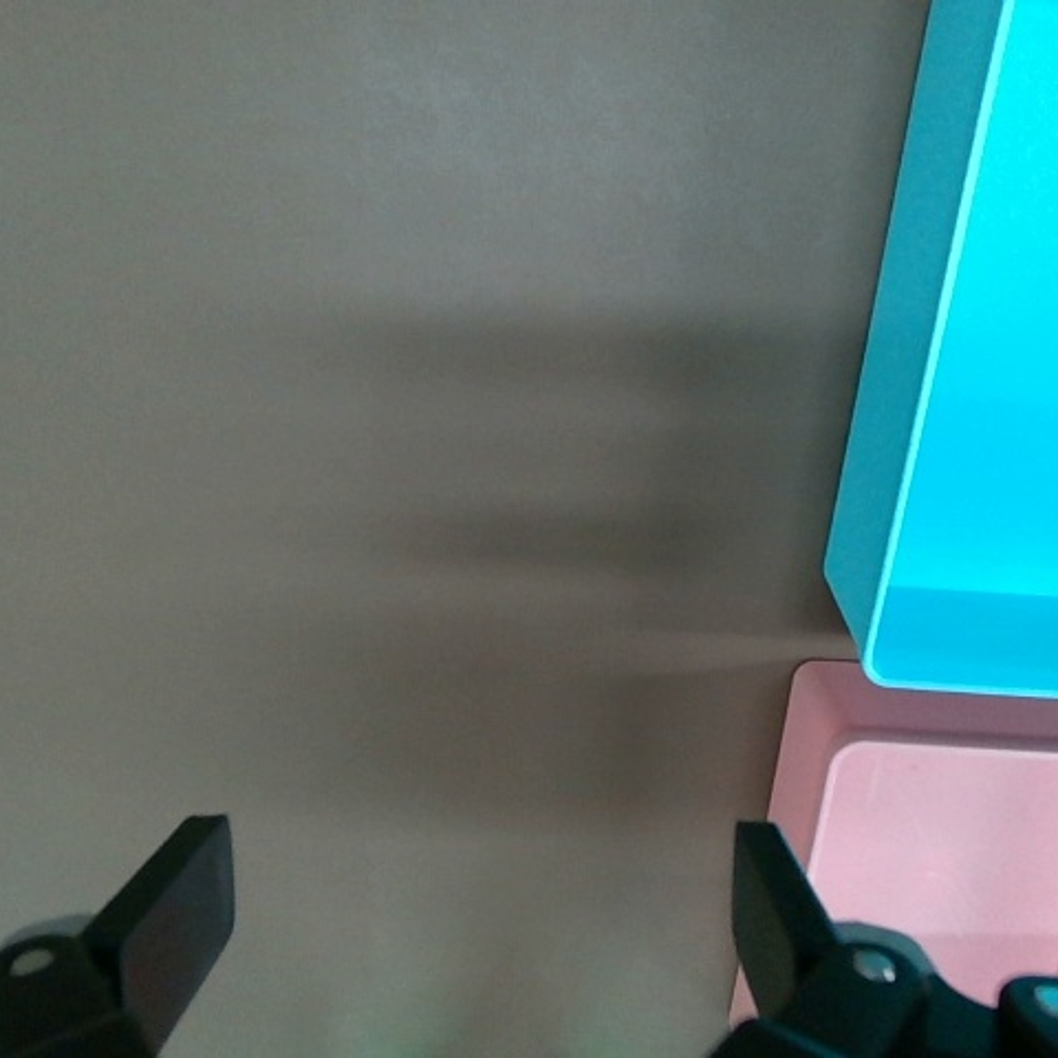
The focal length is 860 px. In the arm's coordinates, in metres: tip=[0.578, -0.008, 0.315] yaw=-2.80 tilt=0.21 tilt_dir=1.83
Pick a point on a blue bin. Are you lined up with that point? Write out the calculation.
Blue bin: at (1039, 530)
Going straight down, the gripper lands at: (530, 458)
Offset right in the picture ≈ 0.286 m
Offset up in the picture ≈ -0.044 m
Picture right, in the arm's axes = (cos(yaw), sin(yaw)) = (cos(-2.80), sin(-2.80)) = (-0.942, -0.335)
Picture up, in the arm's axes = (-sin(yaw), cos(yaw)) = (0.335, -0.942)
Move = offset right × picture right + offset up × picture up = 0.286 × (-0.942, -0.335) + (-0.044) × (0.335, -0.942) = (-0.284, -0.054) m
New position = tip + move = (0.578, -0.008) + (-0.284, -0.054) = (0.294, -0.062) m
Distance to move = √((-0.284)² + (-0.054)²) = 0.289 m
Lined up (within 0.02 m)? 0.289 ≥ 0.02, so no
